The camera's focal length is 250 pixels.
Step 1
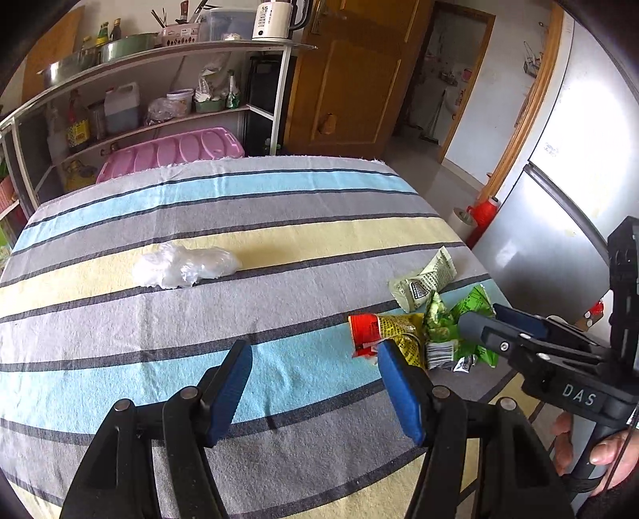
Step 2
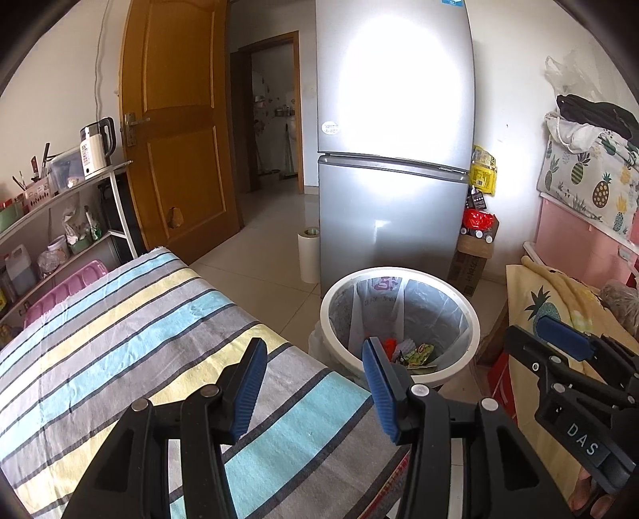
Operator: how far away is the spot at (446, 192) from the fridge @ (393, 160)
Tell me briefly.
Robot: ~7.2 inches
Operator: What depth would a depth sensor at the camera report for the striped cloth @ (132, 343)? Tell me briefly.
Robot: 9.3 inches, roughly.
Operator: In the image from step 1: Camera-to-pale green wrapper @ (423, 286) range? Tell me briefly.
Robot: Roughly 7.4 inches from the viewpoint.
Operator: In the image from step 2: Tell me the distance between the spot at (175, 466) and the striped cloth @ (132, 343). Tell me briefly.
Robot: It comes to 6.8 inches.
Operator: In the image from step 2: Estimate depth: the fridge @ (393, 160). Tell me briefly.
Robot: The fridge @ (393, 160) sits about 25.4 inches away.
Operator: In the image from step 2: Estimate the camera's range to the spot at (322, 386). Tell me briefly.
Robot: 8.1 inches or so.
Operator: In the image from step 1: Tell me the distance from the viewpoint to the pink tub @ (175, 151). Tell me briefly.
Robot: I'd estimate 26.5 inches.
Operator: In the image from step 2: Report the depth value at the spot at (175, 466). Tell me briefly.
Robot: That's 5.1 inches.
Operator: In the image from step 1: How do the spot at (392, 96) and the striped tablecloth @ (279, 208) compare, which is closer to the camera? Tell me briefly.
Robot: Pretty sure it's the striped tablecloth @ (279, 208).
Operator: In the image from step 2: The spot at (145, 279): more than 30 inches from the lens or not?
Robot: No
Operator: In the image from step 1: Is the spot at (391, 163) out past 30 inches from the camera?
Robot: Yes
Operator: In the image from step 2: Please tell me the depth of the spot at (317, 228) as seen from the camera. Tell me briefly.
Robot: It's 46.6 inches away.
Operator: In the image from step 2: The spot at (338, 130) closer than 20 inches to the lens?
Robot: No
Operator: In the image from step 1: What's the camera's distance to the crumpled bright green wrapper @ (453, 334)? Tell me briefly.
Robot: About 5.8 inches from the camera.
